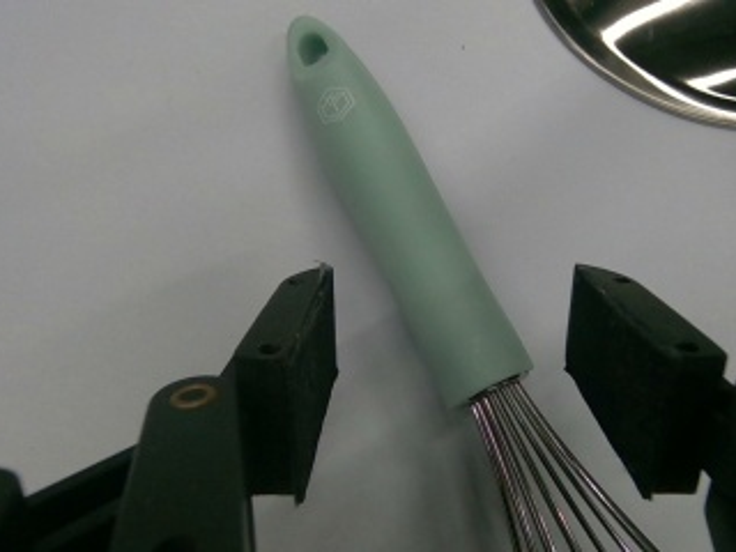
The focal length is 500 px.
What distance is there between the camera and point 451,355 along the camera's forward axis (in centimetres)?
11.4

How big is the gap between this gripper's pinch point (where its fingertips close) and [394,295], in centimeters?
2.0

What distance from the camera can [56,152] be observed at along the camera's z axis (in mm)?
161

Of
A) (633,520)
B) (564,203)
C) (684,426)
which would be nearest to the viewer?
(684,426)

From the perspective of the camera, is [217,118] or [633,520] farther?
[217,118]

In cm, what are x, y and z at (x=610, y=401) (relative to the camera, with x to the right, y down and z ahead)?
(4.2, 2.2, 8.4)

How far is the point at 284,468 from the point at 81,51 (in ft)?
0.545

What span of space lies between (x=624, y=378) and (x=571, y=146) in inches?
4.00

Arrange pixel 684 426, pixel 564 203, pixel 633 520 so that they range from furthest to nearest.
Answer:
pixel 564 203 > pixel 633 520 > pixel 684 426

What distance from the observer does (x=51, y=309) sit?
145mm

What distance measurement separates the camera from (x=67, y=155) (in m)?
0.161

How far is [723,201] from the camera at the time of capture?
0.150 m

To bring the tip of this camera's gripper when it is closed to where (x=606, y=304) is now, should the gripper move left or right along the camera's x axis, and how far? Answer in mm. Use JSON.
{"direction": "right", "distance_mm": 25}

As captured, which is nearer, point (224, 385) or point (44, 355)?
point (224, 385)

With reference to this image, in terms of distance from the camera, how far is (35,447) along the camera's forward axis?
0.134 metres

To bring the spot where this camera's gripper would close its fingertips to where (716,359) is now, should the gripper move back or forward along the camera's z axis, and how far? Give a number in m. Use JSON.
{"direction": "back", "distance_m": 0.047}

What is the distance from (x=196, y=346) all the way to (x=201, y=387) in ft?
0.249

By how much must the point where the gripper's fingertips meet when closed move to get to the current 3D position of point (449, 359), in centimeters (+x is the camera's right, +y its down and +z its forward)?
(0.2, 1.2, 0.2)

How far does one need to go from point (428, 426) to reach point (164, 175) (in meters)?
0.109

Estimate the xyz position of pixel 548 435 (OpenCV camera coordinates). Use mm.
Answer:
(42, 37, 112)

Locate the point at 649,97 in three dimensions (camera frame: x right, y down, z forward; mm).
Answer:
(95, -60, 161)

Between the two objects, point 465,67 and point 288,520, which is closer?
point 288,520

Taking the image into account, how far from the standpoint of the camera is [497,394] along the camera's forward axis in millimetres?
111

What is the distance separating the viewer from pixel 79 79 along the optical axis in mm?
169

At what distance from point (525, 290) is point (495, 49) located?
8.8cm

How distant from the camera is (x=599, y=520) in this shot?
0.384 feet

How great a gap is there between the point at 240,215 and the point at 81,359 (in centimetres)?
5.8
